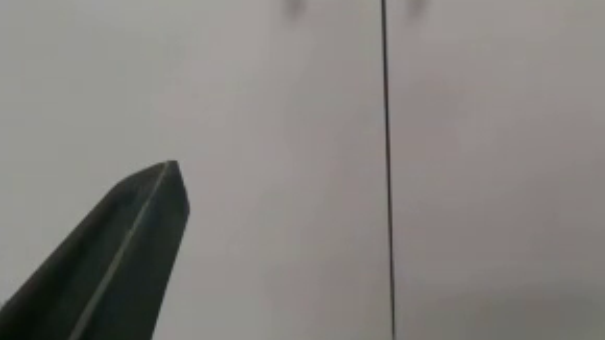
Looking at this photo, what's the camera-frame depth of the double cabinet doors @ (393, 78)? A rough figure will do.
42 cm
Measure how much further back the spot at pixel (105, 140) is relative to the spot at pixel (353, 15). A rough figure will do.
8 cm
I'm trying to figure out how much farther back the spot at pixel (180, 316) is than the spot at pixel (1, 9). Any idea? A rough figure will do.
19 cm
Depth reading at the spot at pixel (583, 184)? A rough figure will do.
47 cm
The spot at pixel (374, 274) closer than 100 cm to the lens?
yes
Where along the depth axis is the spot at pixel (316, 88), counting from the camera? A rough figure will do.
43 cm
